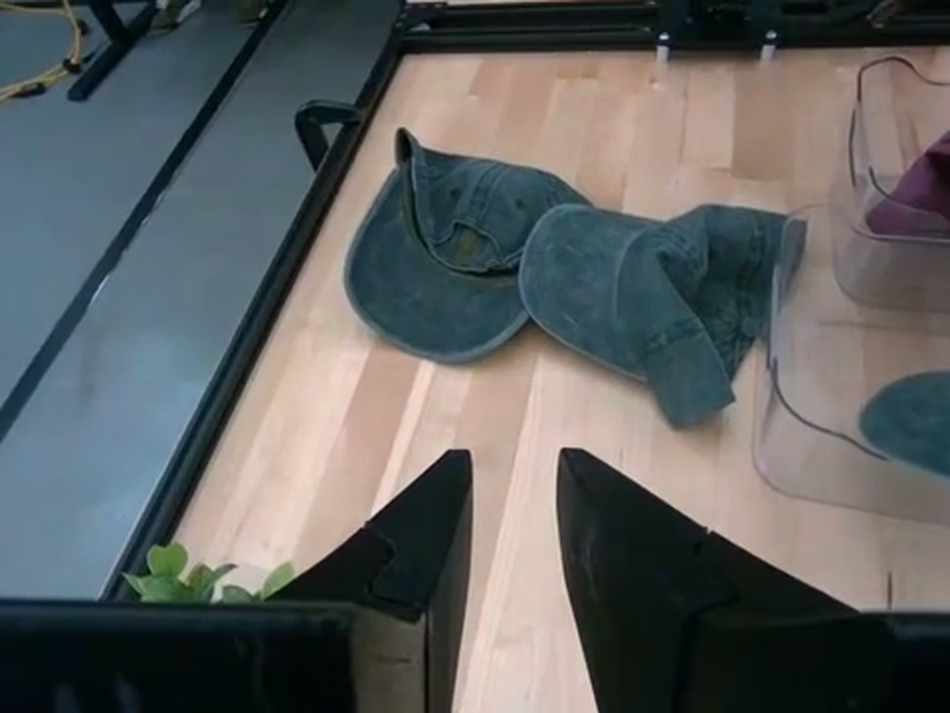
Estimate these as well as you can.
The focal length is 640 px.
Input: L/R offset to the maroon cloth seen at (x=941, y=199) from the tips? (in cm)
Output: right 29.1
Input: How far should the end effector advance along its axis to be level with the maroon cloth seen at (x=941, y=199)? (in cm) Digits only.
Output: 31.1
